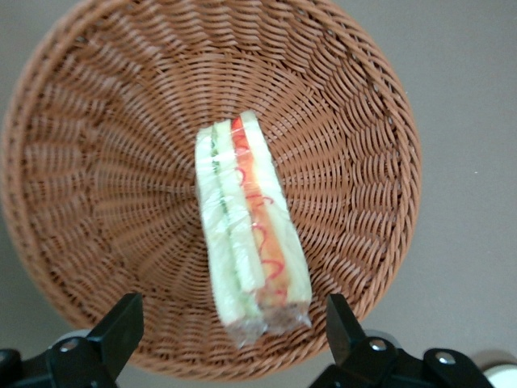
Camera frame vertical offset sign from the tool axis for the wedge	up
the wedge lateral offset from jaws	right 5 mm
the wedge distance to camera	158 mm
